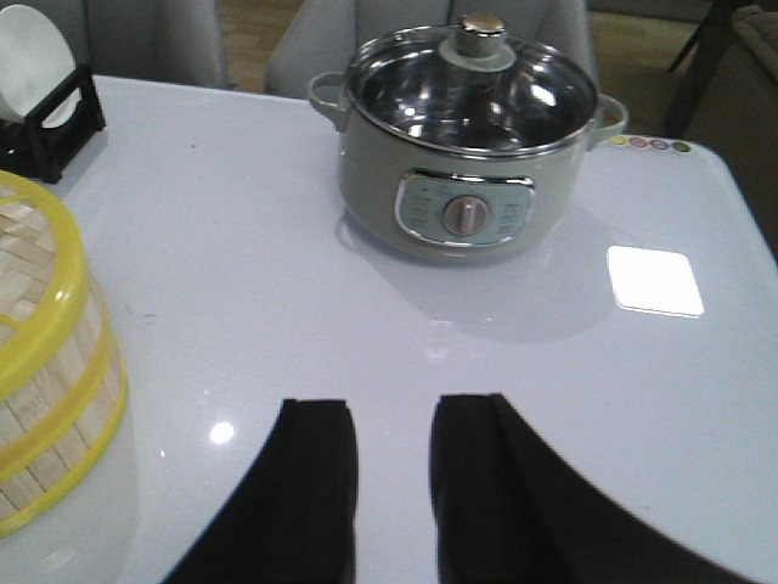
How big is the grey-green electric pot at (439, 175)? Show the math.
True size ~ 24.8 cm
Edge pixels: (350, 62), (563, 211)
Size in pixels = sqrt((563 - 350)**2 + (211 - 62)**2) = 260 px
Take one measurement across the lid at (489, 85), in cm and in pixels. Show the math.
True size ~ 23.4 cm
Edge pixels: (345, 85), (593, 85)
Size in pixels = 593 - 345 = 248 px
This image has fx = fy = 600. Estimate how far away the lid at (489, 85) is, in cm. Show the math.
Depth = focal length * true size / size in pixels = 600 * 23.4 / 248 = 56.6 cm
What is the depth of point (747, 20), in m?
1.387
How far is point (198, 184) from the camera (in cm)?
65.7
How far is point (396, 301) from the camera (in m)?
0.557
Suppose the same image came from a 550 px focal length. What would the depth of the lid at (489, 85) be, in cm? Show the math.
Depth = focal length * true size / size in pixels = 550 * 23.4 / 248 = 51.9 cm
